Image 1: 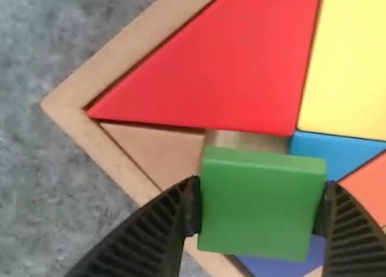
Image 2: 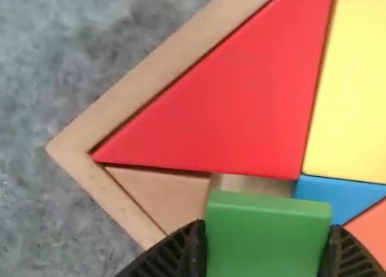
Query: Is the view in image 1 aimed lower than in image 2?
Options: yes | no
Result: yes
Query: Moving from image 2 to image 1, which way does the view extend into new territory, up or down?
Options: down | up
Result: down
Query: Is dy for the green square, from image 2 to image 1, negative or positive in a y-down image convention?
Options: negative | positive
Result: negative
